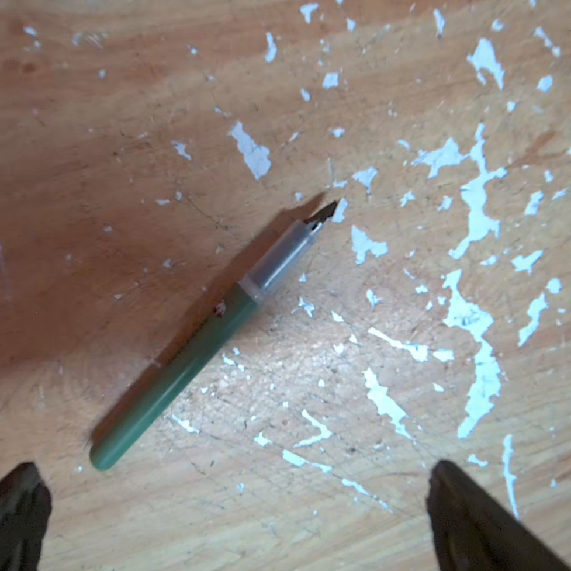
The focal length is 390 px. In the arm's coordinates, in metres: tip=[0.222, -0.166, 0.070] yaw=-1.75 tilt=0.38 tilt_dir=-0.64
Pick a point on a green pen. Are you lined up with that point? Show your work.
Green pen: pixel (236, 308)
Where the gripper would land: (203, 381)
Offset right in the image ≈ 0.011 m
Offset up in the image ≈ 0.028 m
Image right, in the arm's axes = (cos(yaw), sin(yaw)) = (cos(-1.75), sin(-1.75)) = (-0.178, -0.984)
Image up, in the arm's axes = (-sin(yaw), cos(yaw)) = (0.984, -0.178)
Move = offset right × image right + offset up × image up = 0.011 × (-0.178, -0.984) + 0.028 × (0.984, -0.178) = (0.026, -0.016) m
New position = tip + move = (0.222, -0.166) + (0.026, -0.016) = (0.248, -0.182) m
Distance to move = √(0.026² + (-0.016)²) = 0.031 m
Lined up (within 0.02 m)? 0.031 ≥ 0.02, so no
